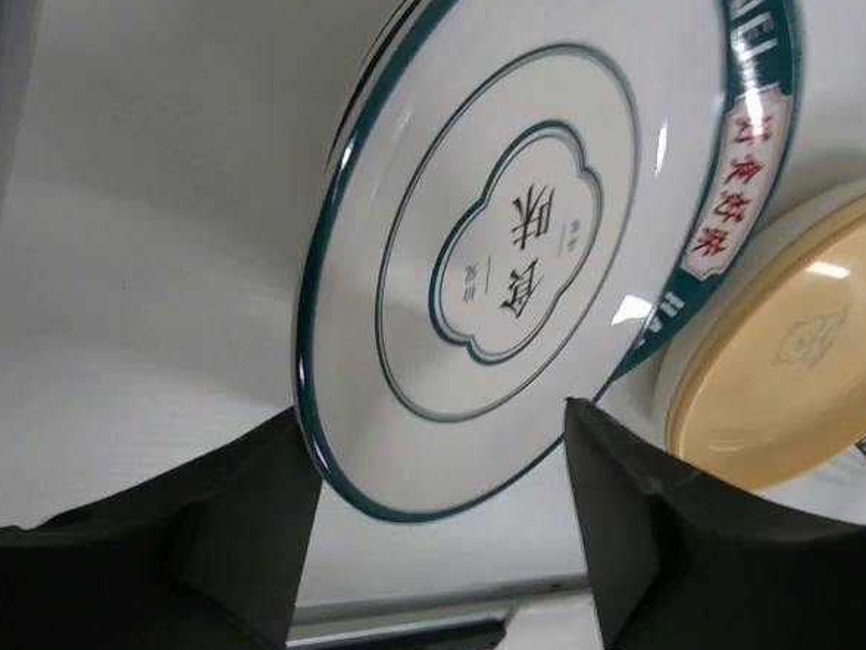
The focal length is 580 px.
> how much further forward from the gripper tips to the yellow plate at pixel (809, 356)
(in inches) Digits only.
4.8
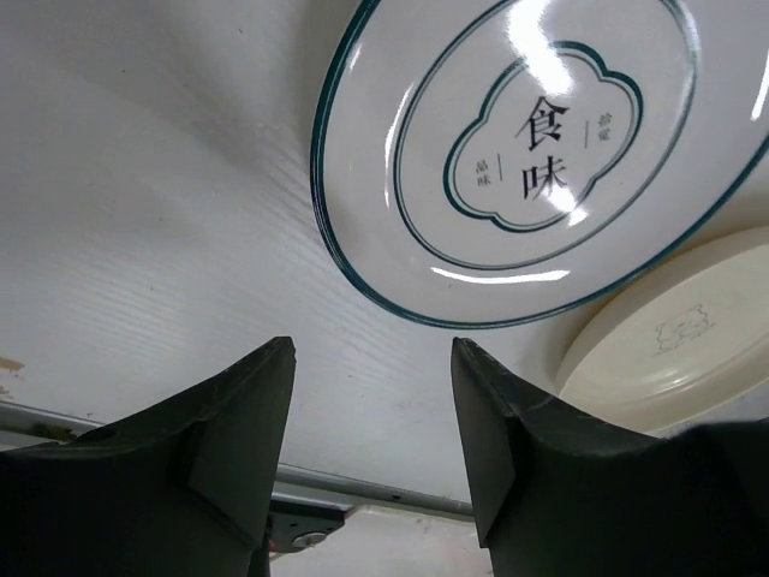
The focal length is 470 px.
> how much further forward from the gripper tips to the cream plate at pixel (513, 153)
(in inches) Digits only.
2.5
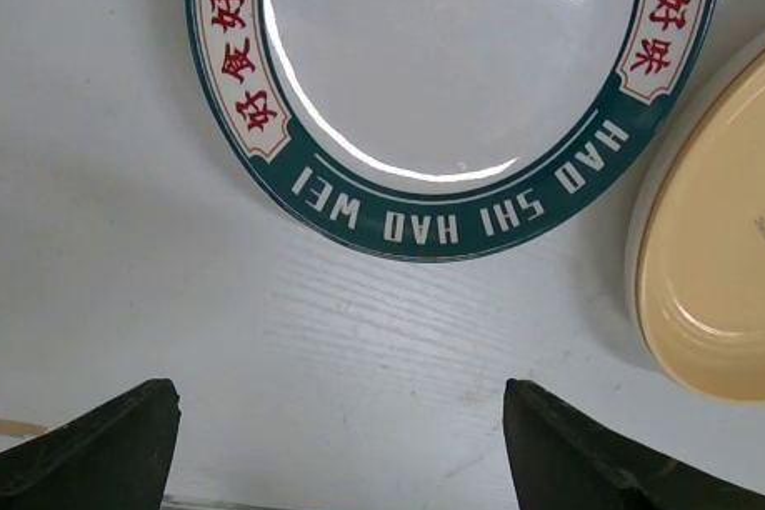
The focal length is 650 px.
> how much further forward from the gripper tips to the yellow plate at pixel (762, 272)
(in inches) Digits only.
5.5
